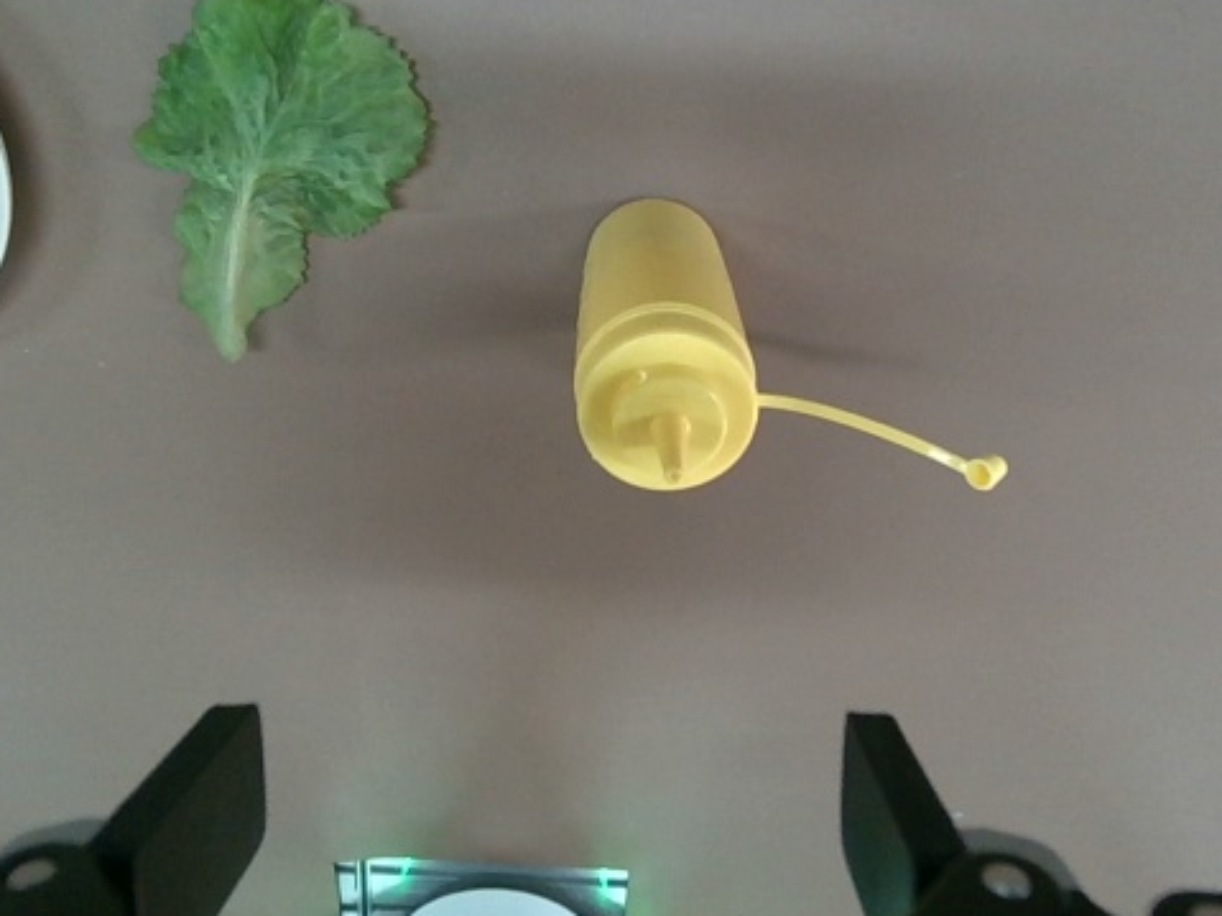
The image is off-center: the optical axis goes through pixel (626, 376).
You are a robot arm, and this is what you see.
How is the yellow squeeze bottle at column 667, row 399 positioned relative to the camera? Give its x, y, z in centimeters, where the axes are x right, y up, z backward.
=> (1.3, -0.7, -32.5)
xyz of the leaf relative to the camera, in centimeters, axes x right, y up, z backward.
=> (-15.0, 11.8, -43.7)
